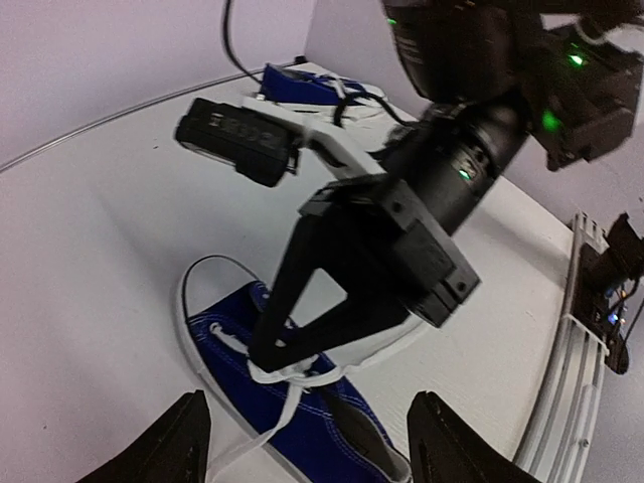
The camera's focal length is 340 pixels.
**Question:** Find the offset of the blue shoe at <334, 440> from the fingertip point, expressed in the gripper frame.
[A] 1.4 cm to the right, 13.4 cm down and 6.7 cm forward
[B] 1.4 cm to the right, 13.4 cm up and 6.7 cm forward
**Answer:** [A] 1.4 cm to the right, 13.4 cm down and 6.7 cm forward

